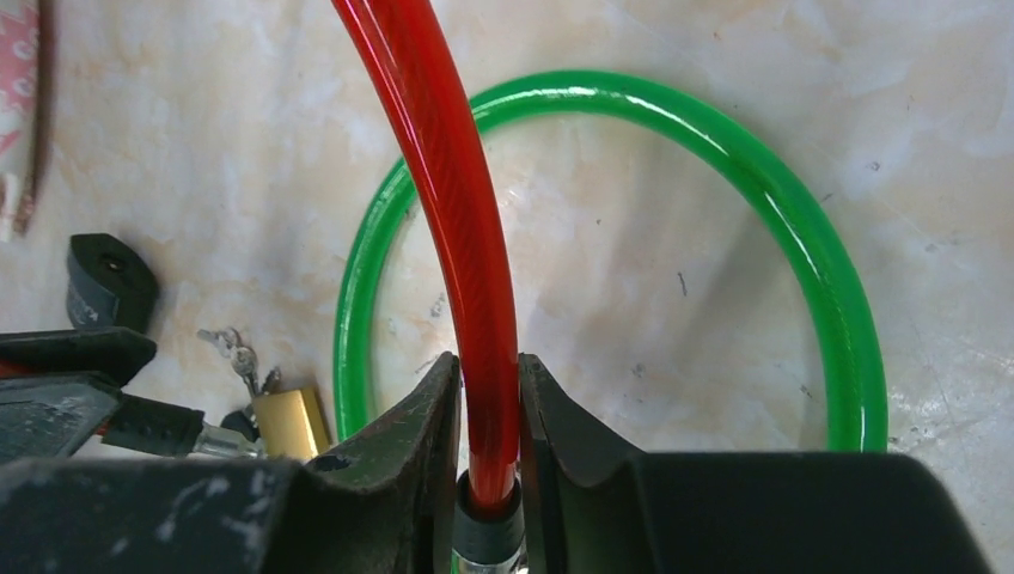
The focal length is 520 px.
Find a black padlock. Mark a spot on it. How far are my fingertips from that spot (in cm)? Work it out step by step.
Where the fingertips would meet: pixel (493, 362), depth: about 14.9 cm
Black padlock: pixel (114, 286), depth: about 27.2 cm
Ahead = object depth - fingertip depth = 27.2 - 14.9 = 12.3 cm
Right of the fingertips: about -20.5 cm
Down from the fingertips: about -2.3 cm
Distance = sqrt(ahead^2 + right^2 + down^2) = sqrt(12.3^2 + (-20.5)^2 + (-2.3)^2) = 24.0 cm
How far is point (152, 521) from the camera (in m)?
0.031
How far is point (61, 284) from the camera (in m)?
0.350
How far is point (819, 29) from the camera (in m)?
0.133
